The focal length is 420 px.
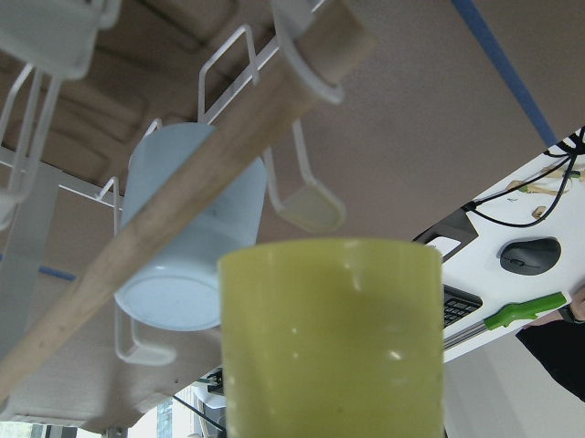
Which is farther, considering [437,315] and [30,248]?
[30,248]

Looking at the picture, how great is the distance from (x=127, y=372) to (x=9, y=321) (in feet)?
1.315

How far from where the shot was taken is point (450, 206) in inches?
16.78

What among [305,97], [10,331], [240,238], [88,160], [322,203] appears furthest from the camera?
[88,160]

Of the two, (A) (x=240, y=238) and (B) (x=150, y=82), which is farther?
(B) (x=150, y=82)

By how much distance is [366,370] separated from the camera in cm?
9.9

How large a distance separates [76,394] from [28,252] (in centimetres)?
45.2

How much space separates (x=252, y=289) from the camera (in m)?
0.108

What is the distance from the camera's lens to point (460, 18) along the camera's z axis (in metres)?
0.277

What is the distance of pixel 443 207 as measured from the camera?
1.397ft

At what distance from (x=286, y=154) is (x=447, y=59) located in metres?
0.136

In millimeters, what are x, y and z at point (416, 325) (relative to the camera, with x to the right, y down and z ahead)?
(31, 27, 107)

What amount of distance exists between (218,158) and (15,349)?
130 mm

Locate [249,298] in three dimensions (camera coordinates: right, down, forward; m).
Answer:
(-0.011, 0.021, 0.109)

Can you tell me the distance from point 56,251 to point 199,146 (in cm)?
32.9

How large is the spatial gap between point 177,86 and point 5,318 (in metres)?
0.169

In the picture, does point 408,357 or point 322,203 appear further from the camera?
point 322,203

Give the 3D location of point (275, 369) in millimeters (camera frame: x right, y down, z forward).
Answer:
(-4, 37, 103)

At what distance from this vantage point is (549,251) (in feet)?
2.283

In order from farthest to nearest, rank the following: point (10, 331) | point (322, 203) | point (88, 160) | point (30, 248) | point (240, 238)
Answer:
point (88, 160) → point (30, 248) → point (10, 331) → point (240, 238) → point (322, 203)

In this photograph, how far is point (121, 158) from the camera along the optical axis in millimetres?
314

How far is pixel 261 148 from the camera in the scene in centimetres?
10.6

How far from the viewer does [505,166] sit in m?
0.395
